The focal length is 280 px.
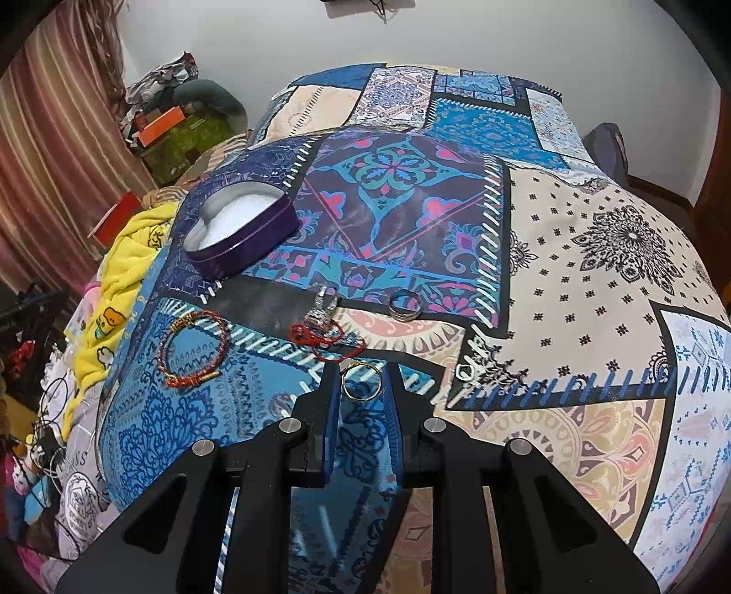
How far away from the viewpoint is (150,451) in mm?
131

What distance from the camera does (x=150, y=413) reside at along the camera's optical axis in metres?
0.147

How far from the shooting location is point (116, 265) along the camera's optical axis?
406 millimetres

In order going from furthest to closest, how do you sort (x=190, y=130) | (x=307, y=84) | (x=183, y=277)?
(x=190, y=130) > (x=307, y=84) > (x=183, y=277)

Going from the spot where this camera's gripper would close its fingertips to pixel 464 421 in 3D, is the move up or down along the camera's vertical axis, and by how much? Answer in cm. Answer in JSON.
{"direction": "down", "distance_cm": 2.4}

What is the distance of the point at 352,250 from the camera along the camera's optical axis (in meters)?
0.212

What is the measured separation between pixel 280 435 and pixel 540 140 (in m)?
0.602

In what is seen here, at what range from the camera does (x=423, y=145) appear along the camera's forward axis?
0.259m

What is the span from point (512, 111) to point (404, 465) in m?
0.670

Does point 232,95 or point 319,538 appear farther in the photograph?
point 232,95

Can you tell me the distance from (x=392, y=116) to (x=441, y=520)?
24.53 inches

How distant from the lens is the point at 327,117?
1.720 ft

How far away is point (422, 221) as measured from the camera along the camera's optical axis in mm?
209

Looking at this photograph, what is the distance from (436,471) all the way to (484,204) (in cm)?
20.3

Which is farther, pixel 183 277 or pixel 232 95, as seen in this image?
pixel 232 95

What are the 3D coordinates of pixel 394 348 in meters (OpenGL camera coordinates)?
(0.022, -0.026, -0.156)

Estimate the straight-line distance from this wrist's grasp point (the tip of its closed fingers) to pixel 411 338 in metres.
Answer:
0.046

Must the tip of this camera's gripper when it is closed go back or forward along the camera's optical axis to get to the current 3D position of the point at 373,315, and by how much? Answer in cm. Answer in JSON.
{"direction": "forward", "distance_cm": 4.6}

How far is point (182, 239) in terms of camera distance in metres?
0.276

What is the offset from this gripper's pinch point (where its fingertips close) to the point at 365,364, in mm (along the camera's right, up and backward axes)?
(4, 2, -23)

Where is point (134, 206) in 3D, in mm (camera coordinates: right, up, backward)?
(-993, 427, -917)

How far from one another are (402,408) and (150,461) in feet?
0.564

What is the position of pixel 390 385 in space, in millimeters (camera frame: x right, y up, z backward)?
(13, -31, -101)

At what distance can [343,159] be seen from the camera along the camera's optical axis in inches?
10.16

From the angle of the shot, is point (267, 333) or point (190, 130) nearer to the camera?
point (267, 333)

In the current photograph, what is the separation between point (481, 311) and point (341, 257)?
0.353ft

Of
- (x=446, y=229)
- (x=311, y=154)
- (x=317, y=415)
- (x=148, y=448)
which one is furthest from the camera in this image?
(x=311, y=154)
